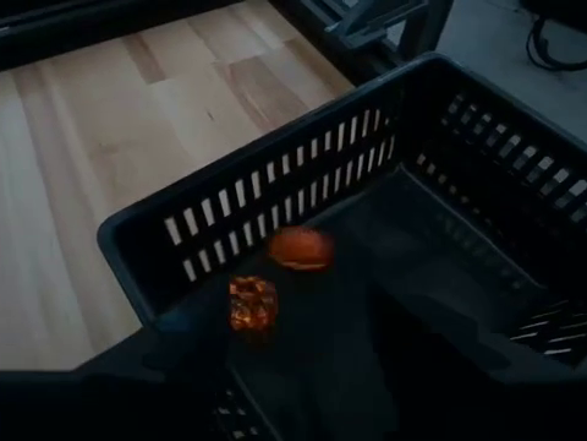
Tell me the distance between the spot at (464, 94) and the spot at (27, 270). [metres] Leave out the unit.
Answer: 0.199
Which one is closer up, the spot at (566, 43) or the spot at (336, 304)?
Answer: spot at (336, 304)
Along the viewing direction, how far away is the spot at (45, 162) (metres)? Leave out the unit.
Answer: 0.194
